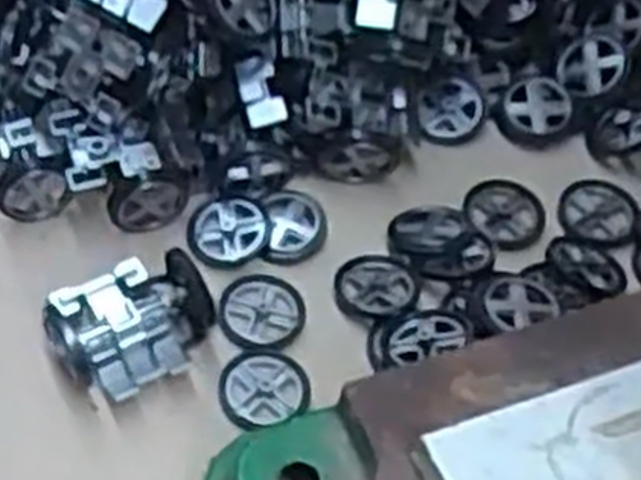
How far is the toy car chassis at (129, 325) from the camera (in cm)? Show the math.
Edges: (53, 356), (207, 288)
Real size: about 5.3 cm
Size in pixels = sqrt((207 - 53)^2 + (356 - 288)^2) = 168 px
Focal length: about 1180 px
Depth = focal length * real size / size in pixels = 1180 * 5.3 / 168 = 37.2 cm
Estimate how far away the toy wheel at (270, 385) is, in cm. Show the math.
Edges: (218, 390), (311, 390)
Real size: about 2.9 cm
Size in pixels = 311 - 218 = 93 px
Depth = focal length * real size / size in pixels = 1180 * 2.9 / 93 = 36.8 cm
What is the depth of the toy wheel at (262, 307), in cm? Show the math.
Edges: (217, 312), (306, 312)
Real size: about 2.9 cm
Size in pixels = 306 - 217 = 89 px
Depth = focal length * real size / size in pixels = 1180 * 2.9 / 89 = 38.4 cm
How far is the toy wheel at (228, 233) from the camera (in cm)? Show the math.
Edges: (186, 233), (270, 233)
Real size: about 2.8 cm
Size in pixels = 270 - 186 = 84 px
Depth = focal length * real size / size in pixels = 1180 * 2.8 / 84 = 39.3 cm
